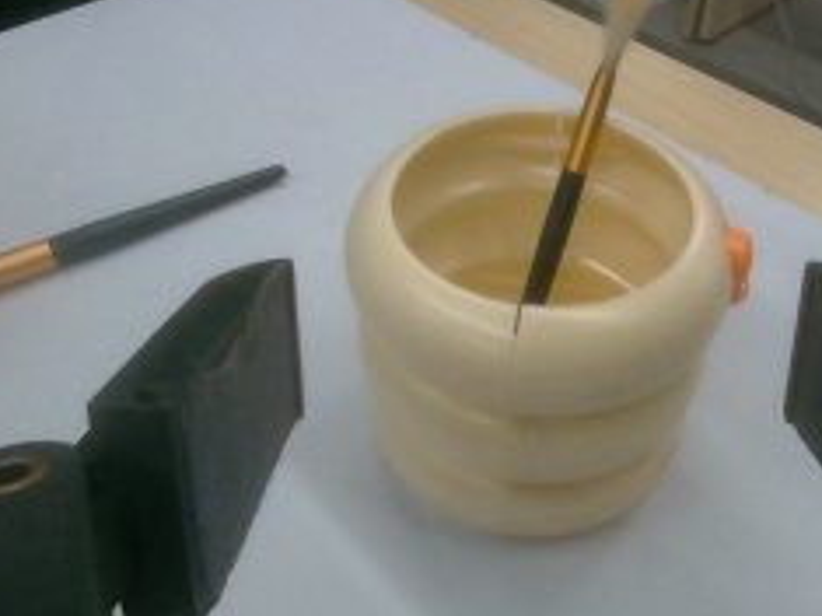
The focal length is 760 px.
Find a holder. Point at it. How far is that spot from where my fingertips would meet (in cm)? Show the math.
Where the fingertips would meet: pixel (534, 299), depth ≈ 11.2 cm
Holder: pixel (529, 362), depth ≈ 17.2 cm
Forward = object depth − fingertip depth = 17.2 − 11.2 = 6.0 cm
Right of the fingertips ≈ 0.4 cm
Down from the fingertips ≈ 1.8 cm
Straight-line distance = √(forward² + right² + down²) = √(6.0² + 0.4² + 1.8²) = 6.3 cm
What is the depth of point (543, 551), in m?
0.23
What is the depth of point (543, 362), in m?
0.17
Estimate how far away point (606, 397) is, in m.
0.18
